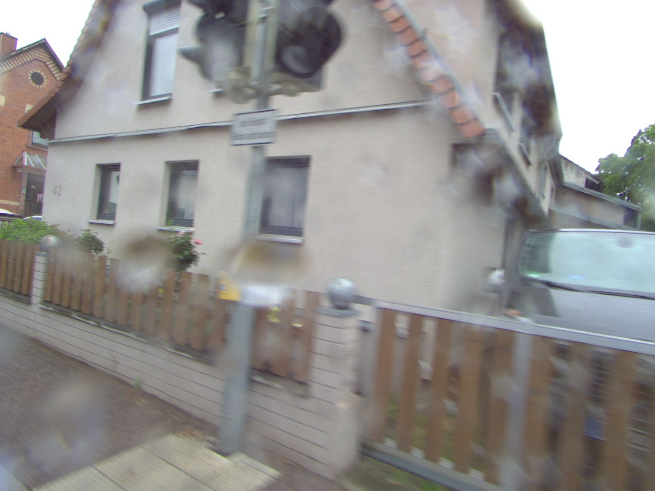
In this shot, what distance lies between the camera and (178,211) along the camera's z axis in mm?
6465

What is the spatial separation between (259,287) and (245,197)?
278cm

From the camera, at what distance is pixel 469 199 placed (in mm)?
4539

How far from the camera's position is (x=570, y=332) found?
2226 mm

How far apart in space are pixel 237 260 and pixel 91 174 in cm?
395

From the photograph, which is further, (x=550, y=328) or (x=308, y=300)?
(x=308, y=300)

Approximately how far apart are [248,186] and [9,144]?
21.5 metres

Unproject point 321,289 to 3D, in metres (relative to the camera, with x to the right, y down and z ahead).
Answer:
(-0.07, 0.49, 4.62)

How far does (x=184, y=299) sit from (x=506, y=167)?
4.00 meters

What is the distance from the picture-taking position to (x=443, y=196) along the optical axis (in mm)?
3905

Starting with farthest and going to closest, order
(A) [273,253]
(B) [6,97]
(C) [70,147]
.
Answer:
1. (B) [6,97]
2. (C) [70,147]
3. (A) [273,253]

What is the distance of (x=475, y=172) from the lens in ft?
15.2

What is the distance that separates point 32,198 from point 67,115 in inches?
696

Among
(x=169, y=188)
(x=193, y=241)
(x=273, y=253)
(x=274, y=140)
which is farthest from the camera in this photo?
(x=169, y=188)

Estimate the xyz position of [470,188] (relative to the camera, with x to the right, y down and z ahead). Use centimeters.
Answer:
(163, -63, 454)

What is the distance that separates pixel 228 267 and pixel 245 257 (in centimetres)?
32

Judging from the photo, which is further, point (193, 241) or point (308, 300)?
point (193, 241)

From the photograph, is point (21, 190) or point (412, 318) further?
point (21, 190)

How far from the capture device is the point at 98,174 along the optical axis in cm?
747

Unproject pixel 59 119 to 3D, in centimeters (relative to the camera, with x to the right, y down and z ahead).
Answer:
(-531, -239, 833)

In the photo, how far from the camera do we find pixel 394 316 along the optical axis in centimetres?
400

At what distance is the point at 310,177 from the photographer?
481 cm

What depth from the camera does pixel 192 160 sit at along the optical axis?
19.6ft
